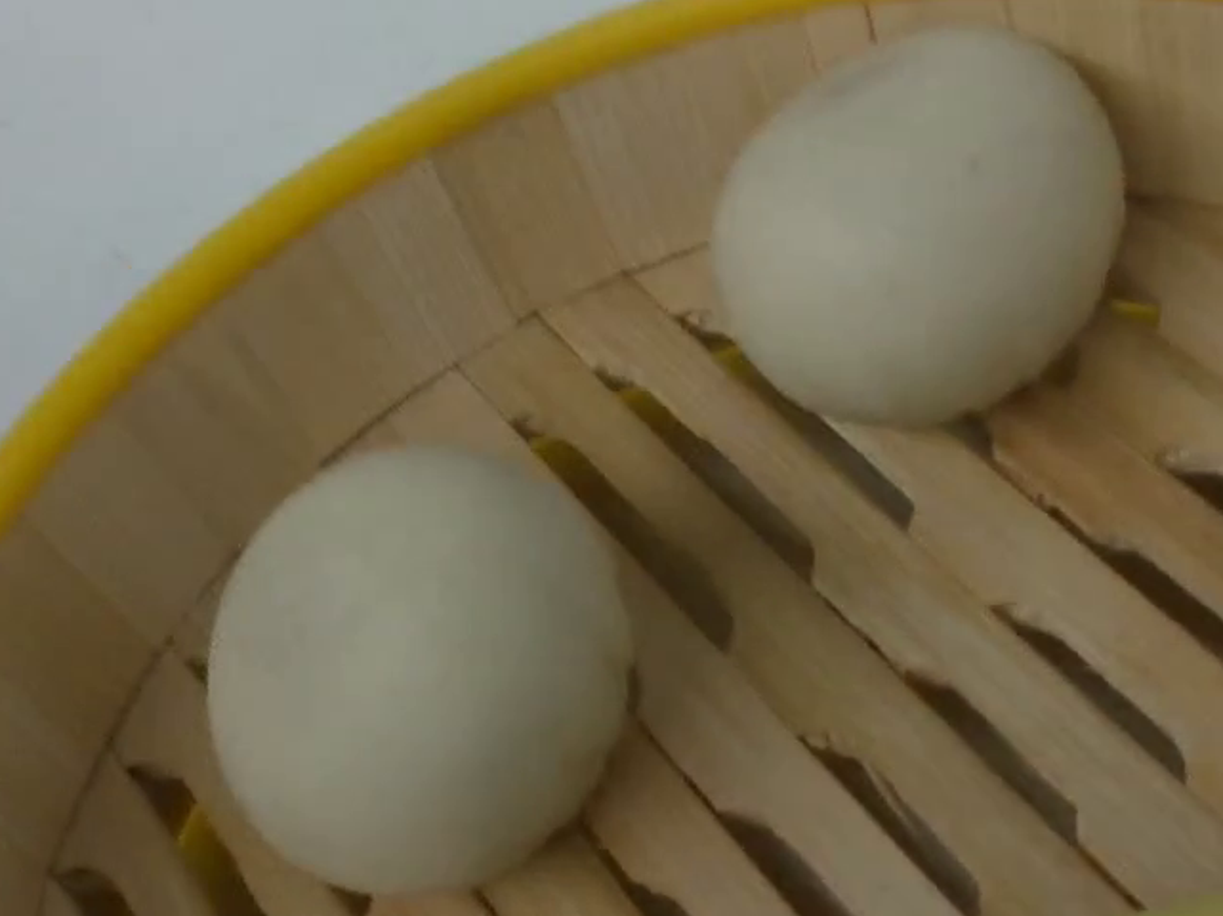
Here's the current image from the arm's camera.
[request] Jaw opening for the off-white bun at <418, 634>?
[reply] I'd say 4.8 cm.
[request] The off-white bun at <418, 634> is how far from the camera?
[reply] Approximately 19.2 cm.
